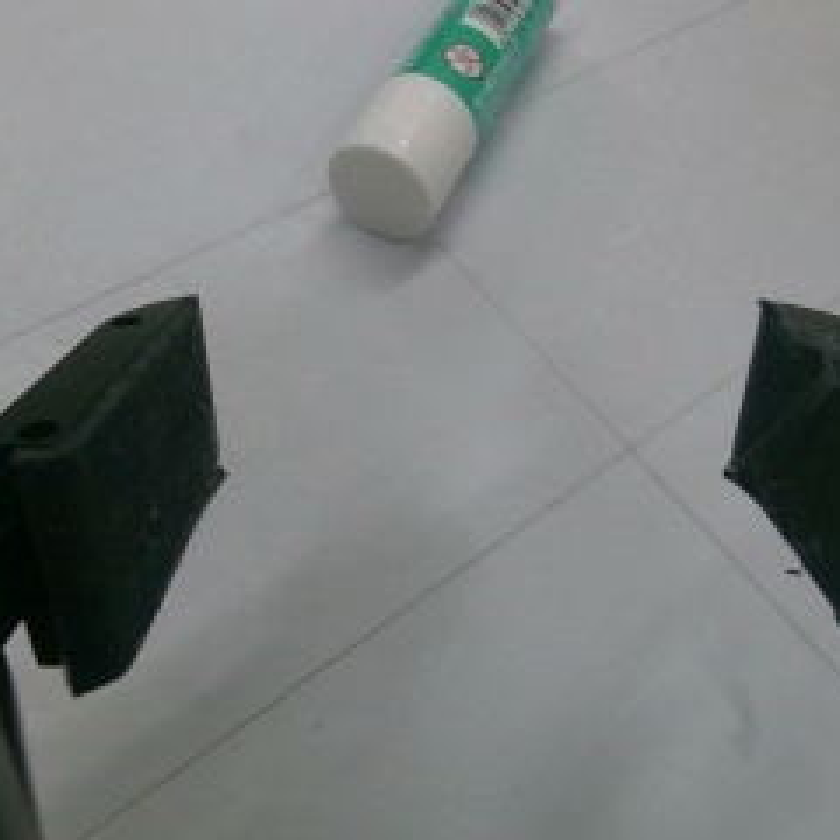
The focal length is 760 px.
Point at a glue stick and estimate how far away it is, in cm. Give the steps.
Location: (397, 162)
Edge pixels: (396, 77), (483, 129)
Size in the image = sqrt((483 - 396)**2 + (129 - 77)**2) = 101 px
Real size ~ 2.2 cm
Depth = focal length * real size / size in the image = 760 * 2.2 / 101 = 16.6 cm
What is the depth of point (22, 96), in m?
0.193
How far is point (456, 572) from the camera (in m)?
0.138
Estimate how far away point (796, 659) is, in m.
0.133
